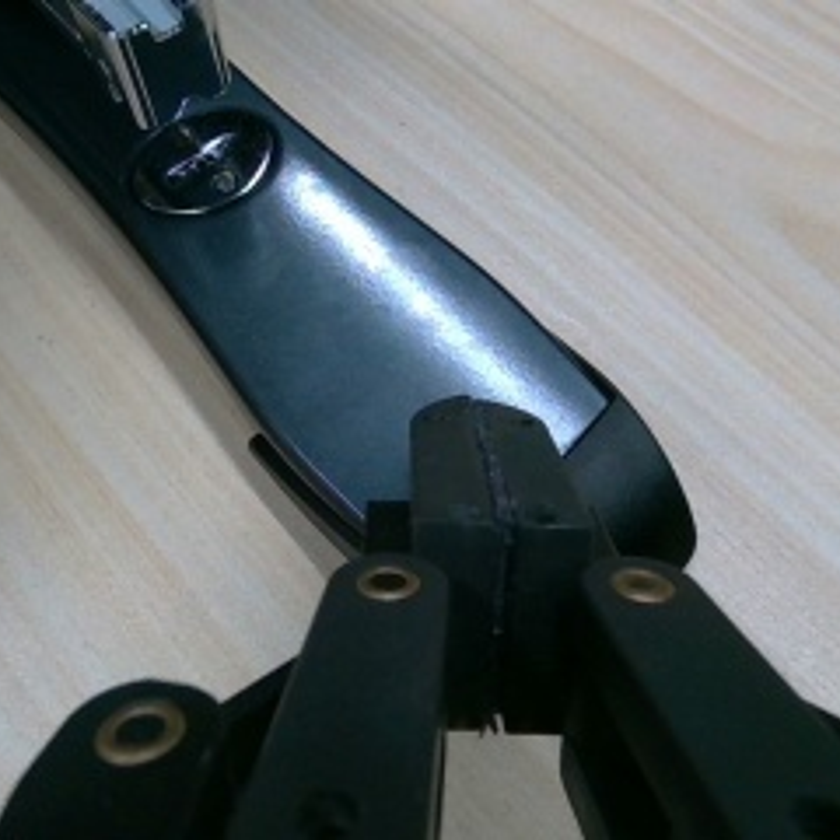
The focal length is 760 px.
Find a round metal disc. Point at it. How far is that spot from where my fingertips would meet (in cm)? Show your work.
Where the fingertips would meet: at (464, 463), depth ~ 11.2 cm
Round metal disc: at (204, 162), depth ~ 13.8 cm
Forward = object depth - fingertip depth = 13.8 - 11.2 = 2.6 cm
Right of the fingertips ~ -4.5 cm
Down from the fingertips ~ -5.3 cm
Straight-line distance = sqrt(forward**2 + right**2 + down**2) = sqrt(2.6**2 + (-4.5)**2 + (-5.3)**2) = 7.4 cm
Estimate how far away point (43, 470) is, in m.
0.131
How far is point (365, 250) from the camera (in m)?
0.132
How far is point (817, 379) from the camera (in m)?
0.140
